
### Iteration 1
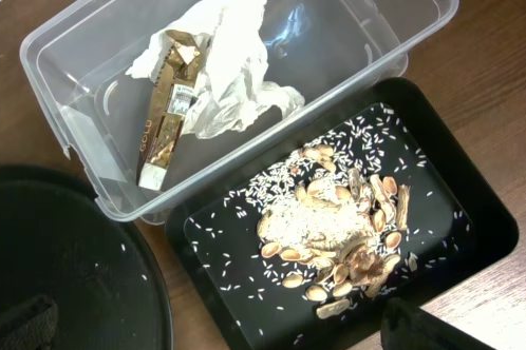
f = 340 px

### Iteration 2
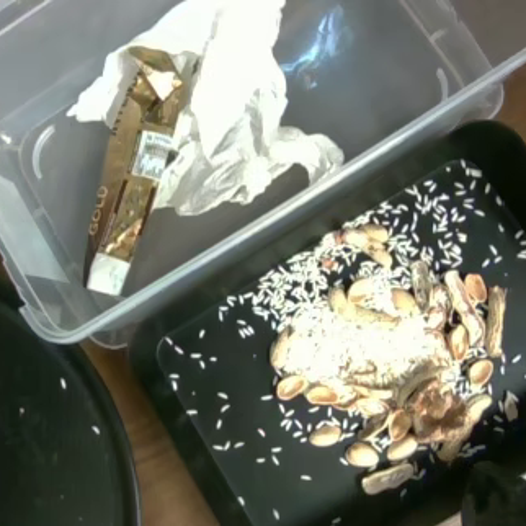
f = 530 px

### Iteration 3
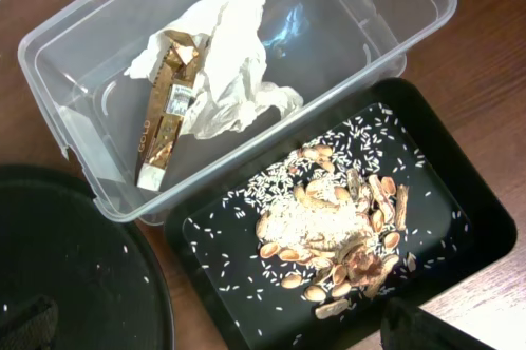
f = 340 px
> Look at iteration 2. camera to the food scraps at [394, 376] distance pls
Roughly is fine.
It's about 335mm away.
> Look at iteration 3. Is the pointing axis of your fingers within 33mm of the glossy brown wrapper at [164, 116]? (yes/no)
No.
